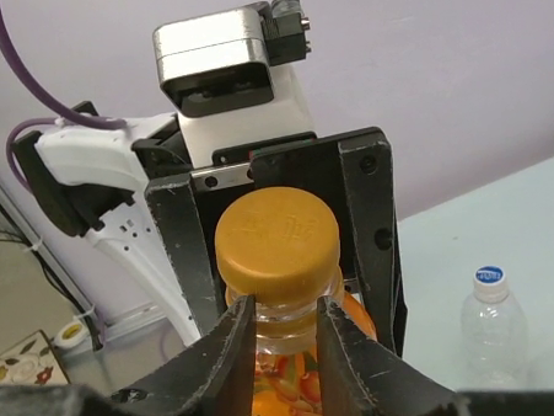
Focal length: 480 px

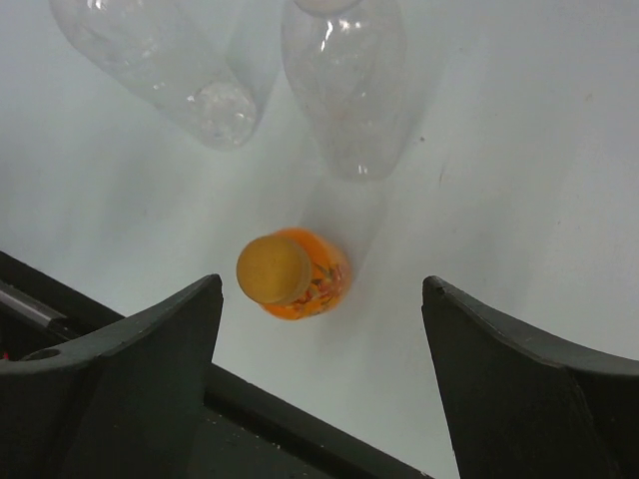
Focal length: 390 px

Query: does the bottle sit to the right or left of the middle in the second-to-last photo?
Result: Right.
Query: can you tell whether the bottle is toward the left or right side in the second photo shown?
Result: Left.
